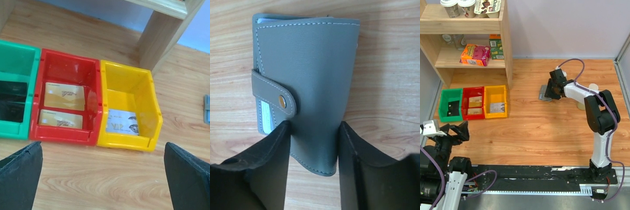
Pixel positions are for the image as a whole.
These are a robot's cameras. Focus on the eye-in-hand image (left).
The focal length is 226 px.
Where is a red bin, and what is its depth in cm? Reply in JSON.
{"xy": [36, 123], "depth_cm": 38.1}
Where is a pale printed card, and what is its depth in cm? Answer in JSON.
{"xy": [122, 123], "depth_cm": 49.4}
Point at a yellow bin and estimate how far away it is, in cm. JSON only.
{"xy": [156, 117], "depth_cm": 44.2}
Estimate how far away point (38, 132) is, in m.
0.39
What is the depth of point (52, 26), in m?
0.62
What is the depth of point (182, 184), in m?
0.12
